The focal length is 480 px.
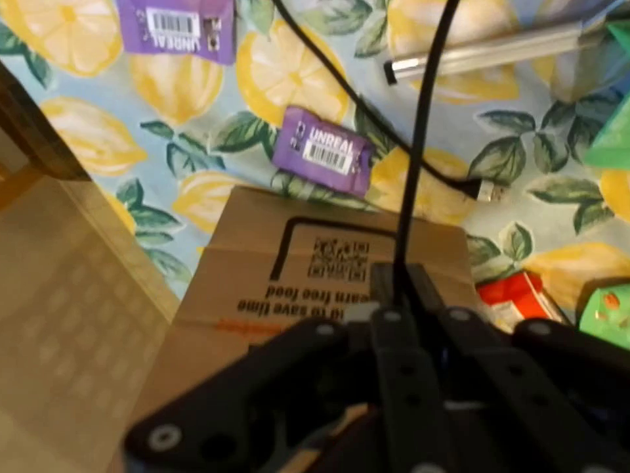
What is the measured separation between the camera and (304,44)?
11.53 inches

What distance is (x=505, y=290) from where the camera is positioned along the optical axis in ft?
1.23

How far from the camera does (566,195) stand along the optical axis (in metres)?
0.32

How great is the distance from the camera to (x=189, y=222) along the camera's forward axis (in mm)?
399

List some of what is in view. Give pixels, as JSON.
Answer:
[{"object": "cable", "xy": [428, 85]}]

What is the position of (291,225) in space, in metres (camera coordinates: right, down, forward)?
(-0.016, -0.007, 0.328)

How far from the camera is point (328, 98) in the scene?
12.31 inches

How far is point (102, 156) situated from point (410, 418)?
355 mm

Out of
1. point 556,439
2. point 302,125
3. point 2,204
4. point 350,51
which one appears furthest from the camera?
point 2,204

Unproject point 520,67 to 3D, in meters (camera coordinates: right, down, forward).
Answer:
(0.118, -0.097, 0.278)

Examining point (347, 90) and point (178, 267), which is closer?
point (347, 90)

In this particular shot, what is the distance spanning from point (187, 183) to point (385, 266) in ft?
0.82

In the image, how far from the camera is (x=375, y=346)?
11.1 centimetres

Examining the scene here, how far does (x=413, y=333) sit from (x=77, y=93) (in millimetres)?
320

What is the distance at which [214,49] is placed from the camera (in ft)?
0.99

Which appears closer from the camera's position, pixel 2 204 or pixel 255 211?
pixel 255 211

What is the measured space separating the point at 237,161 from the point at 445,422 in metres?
0.30

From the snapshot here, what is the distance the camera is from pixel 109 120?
1.156ft
